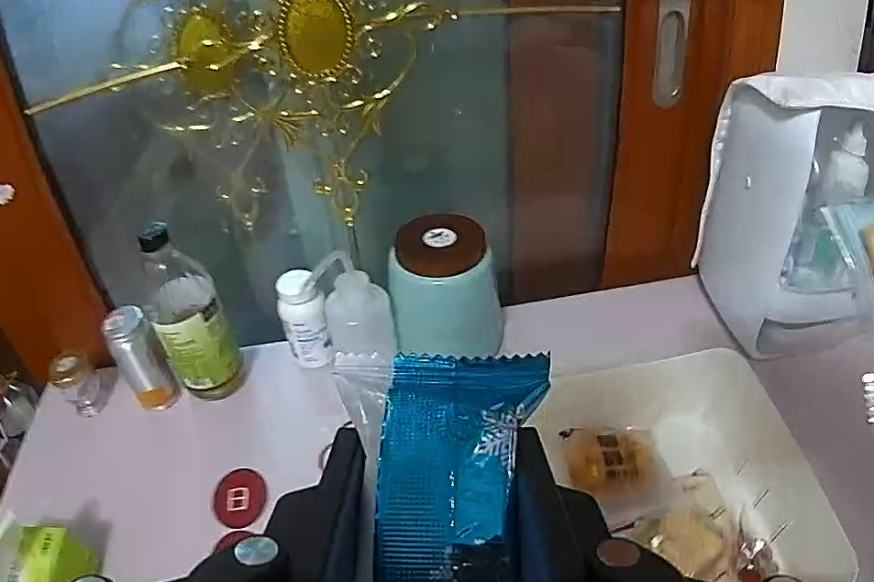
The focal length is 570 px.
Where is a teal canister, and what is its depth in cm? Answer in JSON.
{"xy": [443, 276], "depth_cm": 49.5}
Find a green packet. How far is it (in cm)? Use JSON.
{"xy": [26, 565], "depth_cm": 34.0}
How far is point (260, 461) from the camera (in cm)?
50.4
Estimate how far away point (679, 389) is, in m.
0.47
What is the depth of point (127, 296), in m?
0.58
